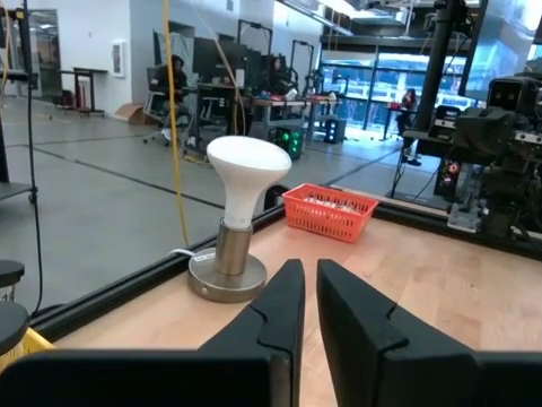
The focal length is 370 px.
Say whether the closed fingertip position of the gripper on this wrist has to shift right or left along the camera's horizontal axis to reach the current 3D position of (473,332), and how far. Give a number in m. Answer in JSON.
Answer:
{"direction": "right", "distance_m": 0.219}

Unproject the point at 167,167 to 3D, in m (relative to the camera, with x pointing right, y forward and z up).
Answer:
(-1.097, 3.892, 0.377)

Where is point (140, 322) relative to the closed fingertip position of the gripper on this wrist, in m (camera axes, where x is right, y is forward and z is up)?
(-0.142, 0.256, -0.100)

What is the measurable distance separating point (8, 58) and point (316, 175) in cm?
260.6

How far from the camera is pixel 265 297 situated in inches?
3.09

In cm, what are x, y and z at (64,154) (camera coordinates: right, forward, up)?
(-226.6, 401.1, 53.9)

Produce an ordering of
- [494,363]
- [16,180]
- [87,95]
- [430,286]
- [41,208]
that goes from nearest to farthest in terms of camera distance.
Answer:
[494,363]
[430,286]
[41,208]
[16,180]
[87,95]

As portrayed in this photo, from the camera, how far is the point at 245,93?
4453mm

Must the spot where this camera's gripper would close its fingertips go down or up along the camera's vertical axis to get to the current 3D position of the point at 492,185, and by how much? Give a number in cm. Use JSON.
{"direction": "up", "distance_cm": 5.1}

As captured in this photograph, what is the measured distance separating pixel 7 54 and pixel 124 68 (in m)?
3.333

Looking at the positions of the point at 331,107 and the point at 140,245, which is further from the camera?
the point at 331,107

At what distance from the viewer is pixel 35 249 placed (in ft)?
6.628

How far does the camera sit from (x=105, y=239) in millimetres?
2221

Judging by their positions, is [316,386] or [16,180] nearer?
[316,386]

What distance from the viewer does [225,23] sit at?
4855 millimetres

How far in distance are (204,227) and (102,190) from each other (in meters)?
1.116

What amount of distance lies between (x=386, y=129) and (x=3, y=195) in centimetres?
406.0

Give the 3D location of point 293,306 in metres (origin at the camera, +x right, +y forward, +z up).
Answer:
(0.004, 0.074, -0.021)

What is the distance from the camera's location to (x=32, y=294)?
5.418 feet

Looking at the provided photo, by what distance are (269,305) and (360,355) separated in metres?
0.020

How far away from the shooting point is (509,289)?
51.6 centimetres

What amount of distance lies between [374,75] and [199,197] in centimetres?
300.7

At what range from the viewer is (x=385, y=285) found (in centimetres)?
49.4

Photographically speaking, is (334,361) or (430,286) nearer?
(334,361)

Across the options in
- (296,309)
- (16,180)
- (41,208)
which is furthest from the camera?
(16,180)

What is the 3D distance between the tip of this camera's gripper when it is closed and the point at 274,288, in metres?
0.028

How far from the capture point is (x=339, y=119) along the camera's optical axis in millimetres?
4937
